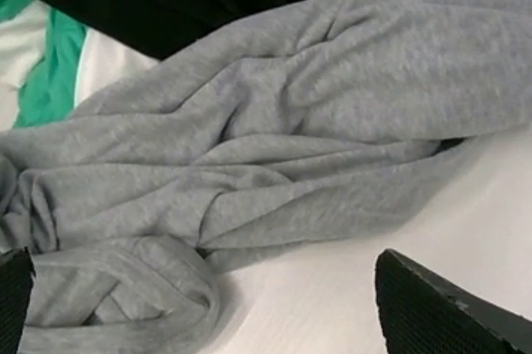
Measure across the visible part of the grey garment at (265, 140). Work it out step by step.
True span ~ 13.5 cm
Endpoints: (214, 34), (313, 241)
Apparent span = sqrt((313 - 214)**2 + (241 - 34)**2) = 229 px
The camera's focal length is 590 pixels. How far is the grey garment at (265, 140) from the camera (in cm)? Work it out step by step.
Depth = focal length * true span / apparent span = 590 * 13.5 / 229 = 34.8 cm
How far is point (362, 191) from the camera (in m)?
0.30
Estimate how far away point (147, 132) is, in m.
0.36
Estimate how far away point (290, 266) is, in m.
0.34
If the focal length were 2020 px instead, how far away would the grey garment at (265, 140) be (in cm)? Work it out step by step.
Depth = focal length * true span / apparent span = 2020 * 13.5 / 229 = 119.1 cm
